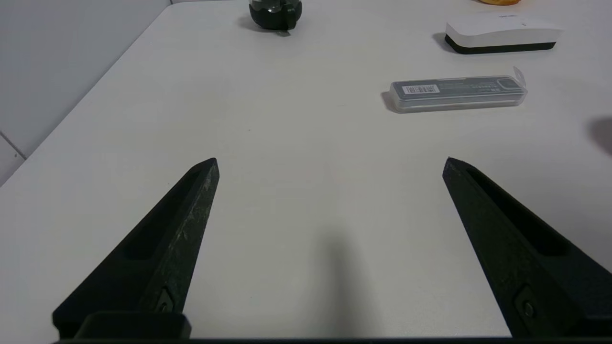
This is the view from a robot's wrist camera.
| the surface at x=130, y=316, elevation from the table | 12.0 centimeters |
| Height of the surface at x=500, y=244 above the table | 10.1 centimeters |
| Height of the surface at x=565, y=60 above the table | 0.0 centimeters |
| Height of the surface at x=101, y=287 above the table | 11.7 centimeters |
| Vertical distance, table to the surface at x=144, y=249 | 11.2 centimeters |
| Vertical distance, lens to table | 18.0 centimeters |
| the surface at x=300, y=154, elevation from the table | 0.0 centimeters |
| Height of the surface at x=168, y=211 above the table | 10.9 centimeters |
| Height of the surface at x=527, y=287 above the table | 10.3 centimeters |
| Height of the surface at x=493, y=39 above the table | 1.7 centimeters |
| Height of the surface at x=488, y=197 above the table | 10.3 centimeters |
